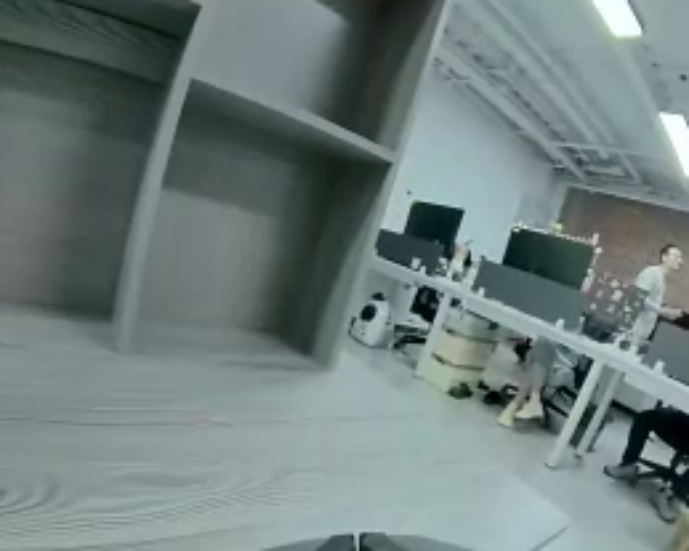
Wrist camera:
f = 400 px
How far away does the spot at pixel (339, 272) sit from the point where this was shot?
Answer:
1.7 ft
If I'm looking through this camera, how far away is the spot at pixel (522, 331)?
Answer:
7.5 ft
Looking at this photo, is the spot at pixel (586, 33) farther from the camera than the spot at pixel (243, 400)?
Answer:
yes
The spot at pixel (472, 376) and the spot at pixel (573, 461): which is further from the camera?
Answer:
the spot at pixel (472, 376)
